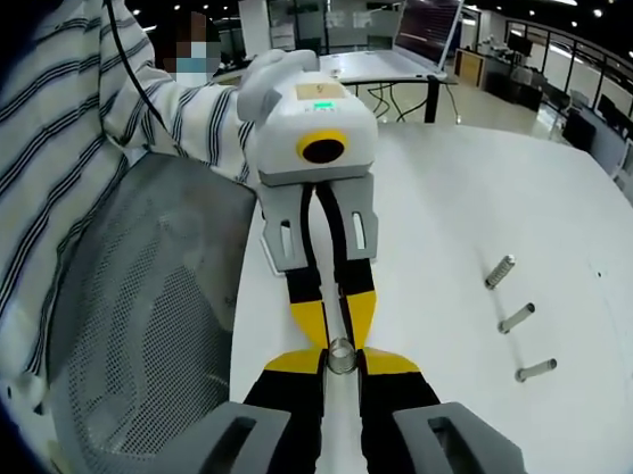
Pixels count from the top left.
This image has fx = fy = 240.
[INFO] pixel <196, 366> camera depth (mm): 215
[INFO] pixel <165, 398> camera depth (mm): 162
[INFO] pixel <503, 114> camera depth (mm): 2378
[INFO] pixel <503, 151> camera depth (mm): 426
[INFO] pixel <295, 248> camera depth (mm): 158
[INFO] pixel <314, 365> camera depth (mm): 90
